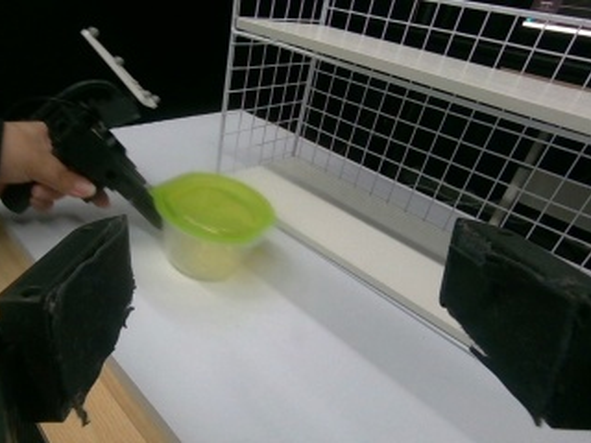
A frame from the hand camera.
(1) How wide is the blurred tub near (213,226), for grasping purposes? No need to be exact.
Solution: 10 cm.
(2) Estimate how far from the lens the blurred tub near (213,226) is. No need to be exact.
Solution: 34 cm.
